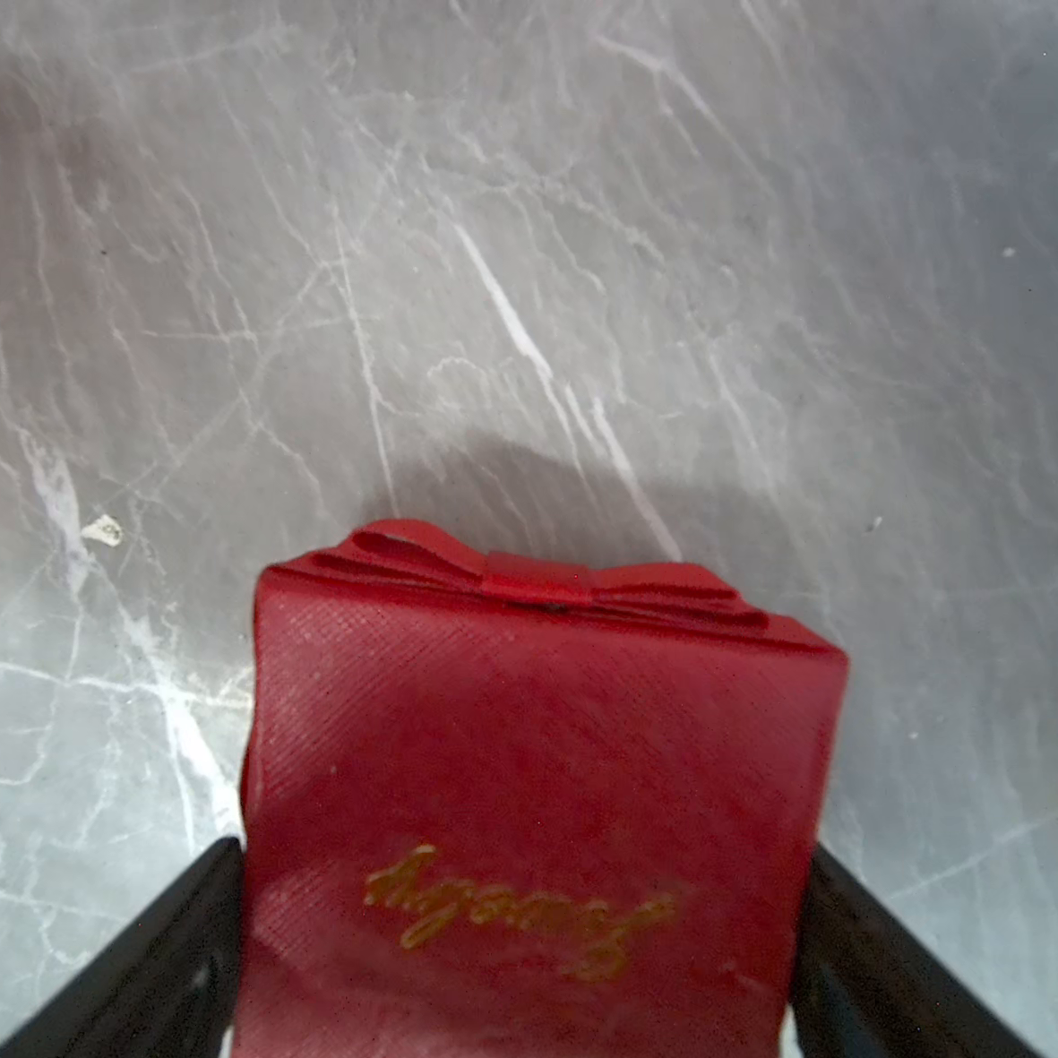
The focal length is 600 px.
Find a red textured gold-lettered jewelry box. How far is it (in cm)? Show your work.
Location: (540, 755)
Endpoints: (242, 794), (816, 817)
Size in pixels = √((816 − 242)² + (817 − 794)²) = 574 px
True size ≈ 8.1 cm
Distance from the camera = focal length × true size ÷ size in pixels = 600 × 8.1 ÷ 574 = 8.5 cm
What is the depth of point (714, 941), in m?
0.085
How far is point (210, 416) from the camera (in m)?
0.120
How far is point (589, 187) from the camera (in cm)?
11.5
